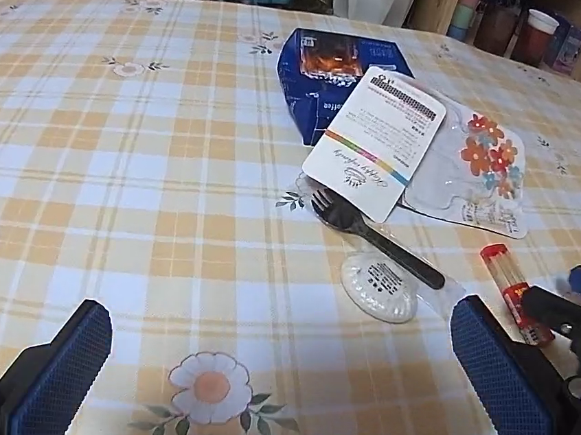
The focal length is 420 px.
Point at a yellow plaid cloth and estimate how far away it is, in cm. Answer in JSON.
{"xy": [34, 158], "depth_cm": 27.2}
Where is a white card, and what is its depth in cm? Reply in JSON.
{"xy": [370, 152], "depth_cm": 29.0}
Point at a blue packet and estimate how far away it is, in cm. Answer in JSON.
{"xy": [321, 65], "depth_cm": 40.6}
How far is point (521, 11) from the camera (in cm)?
84.0
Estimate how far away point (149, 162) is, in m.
0.290
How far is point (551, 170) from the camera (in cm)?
38.6
